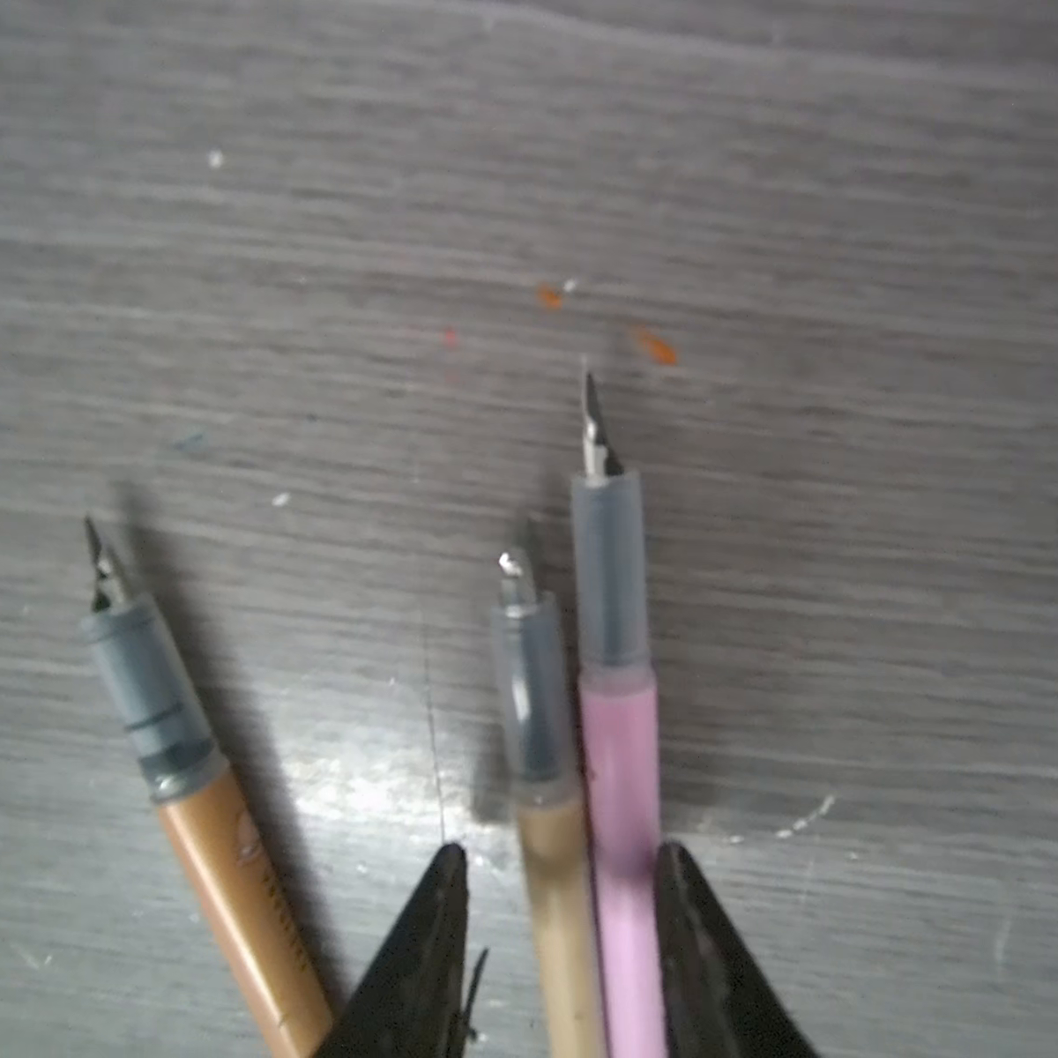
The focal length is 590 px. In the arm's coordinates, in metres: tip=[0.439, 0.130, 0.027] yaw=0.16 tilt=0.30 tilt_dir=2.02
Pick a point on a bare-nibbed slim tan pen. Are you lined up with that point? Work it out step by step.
Bare-nibbed slim tan pen: at (562, 916)
Where the gripper would land: (561, 867)
Offset right in the image ≈ 0.000 m
Offset up in the image ≈ -0.008 m
Image right, in the arm's axes = (cos(yaw), sin(yaw)) = (cos(0.16), sin(0.16)) = (0.987, 0.159)
Image up, in the arm's axes = (-sin(yaw), cos(yaw)) = (-0.159, 0.987)
Move = offset right * image right + offset up * image up = 0.000 * (0.987, 0.159) + (-0.008) * (-0.159, 0.987) = (0.001, -0.008) m
New position = tip + move = (0.439, 0.130) + (0.001, -0.008) = (0.440, 0.122) m
Length of the move = sqrt(0.001^2 + (-0.008)^2) = 0.008 m
Lined up (within 0.02 m)? 0.008 < 0.02, so yes
